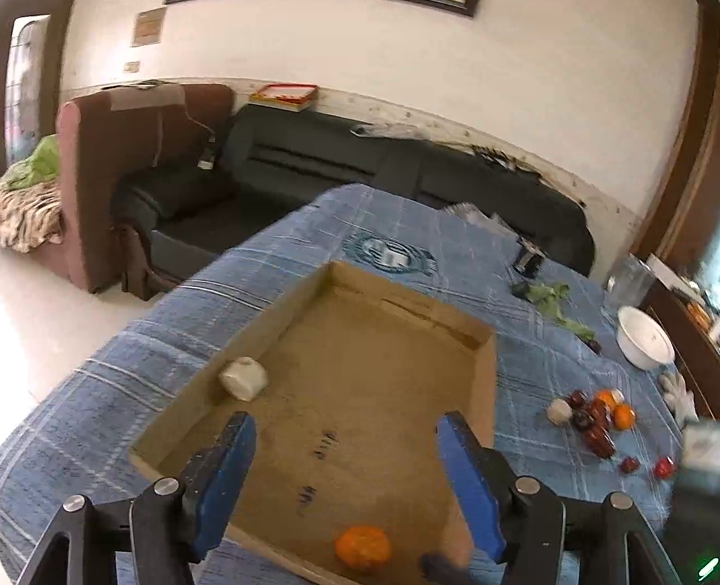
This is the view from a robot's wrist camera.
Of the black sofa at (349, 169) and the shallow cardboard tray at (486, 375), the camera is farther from the black sofa.
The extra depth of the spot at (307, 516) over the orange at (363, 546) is 2.7 cm.
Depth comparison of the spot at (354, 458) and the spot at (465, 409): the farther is the spot at (465, 409).
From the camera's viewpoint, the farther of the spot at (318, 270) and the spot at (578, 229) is the spot at (578, 229).
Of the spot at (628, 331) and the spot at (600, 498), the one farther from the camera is the spot at (628, 331).
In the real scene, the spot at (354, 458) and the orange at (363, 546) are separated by 7.7 cm, point to point.
